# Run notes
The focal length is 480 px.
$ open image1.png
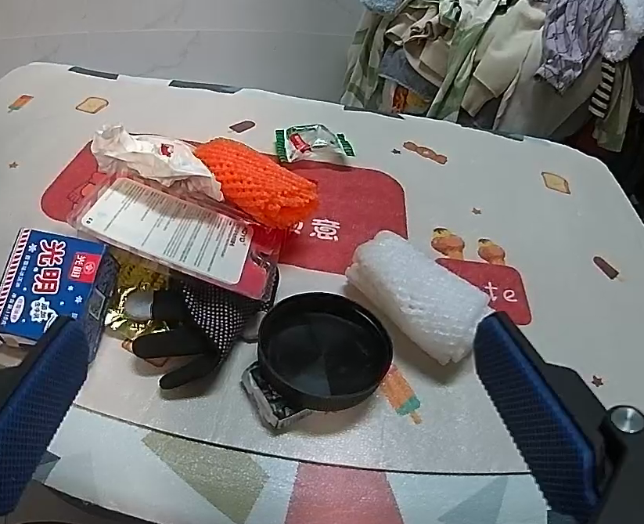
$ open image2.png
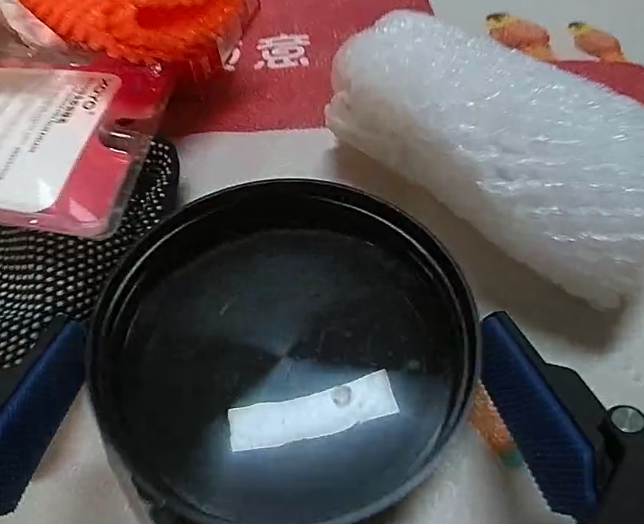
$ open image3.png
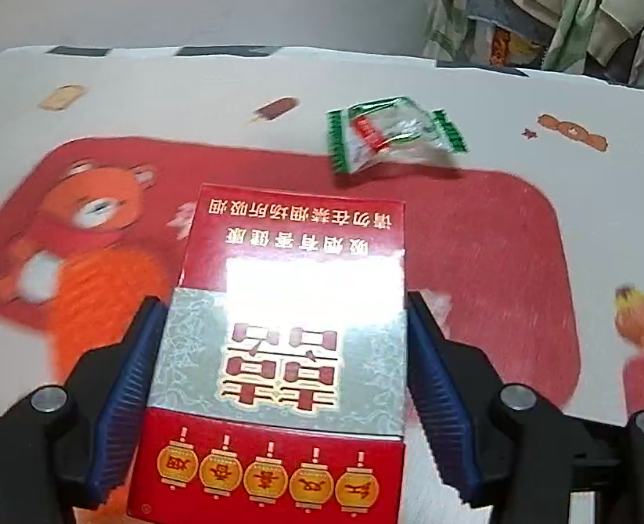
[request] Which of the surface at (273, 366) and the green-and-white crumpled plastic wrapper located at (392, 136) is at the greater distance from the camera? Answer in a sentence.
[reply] The green-and-white crumpled plastic wrapper located at (392, 136) sits farther back.
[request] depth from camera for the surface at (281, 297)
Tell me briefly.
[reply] Estimated at 0.110 metres.
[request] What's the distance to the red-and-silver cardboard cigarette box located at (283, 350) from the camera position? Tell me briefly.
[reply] 0.104 metres from the camera.
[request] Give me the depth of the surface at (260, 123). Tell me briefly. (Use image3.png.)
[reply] 0.354 metres or so.
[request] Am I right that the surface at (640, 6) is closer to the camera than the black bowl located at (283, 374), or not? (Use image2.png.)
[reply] No.
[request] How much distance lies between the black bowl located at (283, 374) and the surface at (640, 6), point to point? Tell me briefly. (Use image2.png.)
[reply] Approximately 0.312 metres.
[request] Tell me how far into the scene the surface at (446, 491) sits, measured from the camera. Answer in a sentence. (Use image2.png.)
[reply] I'd say 0.118 metres.
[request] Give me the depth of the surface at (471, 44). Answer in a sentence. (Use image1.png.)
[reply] It's about 0.813 metres away.
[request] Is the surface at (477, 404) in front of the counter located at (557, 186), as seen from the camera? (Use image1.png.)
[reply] Yes.
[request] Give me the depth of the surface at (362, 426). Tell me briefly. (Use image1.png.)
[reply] Roughly 0.326 metres from the viewpoint.
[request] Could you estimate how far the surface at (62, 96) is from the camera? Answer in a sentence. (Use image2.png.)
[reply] Its depth is about 0.159 metres.
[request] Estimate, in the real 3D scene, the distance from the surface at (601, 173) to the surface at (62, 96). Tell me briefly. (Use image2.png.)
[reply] Roughly 0.186 metres in a straight line.
